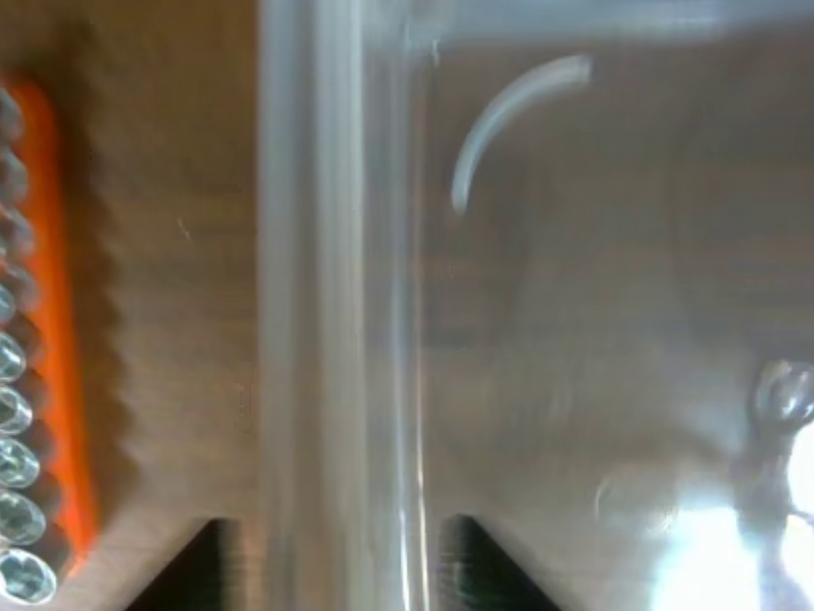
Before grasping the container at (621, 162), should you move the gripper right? yep
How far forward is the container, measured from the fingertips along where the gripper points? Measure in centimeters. about 7.1cm
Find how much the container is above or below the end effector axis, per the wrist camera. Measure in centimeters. 4.1cm up
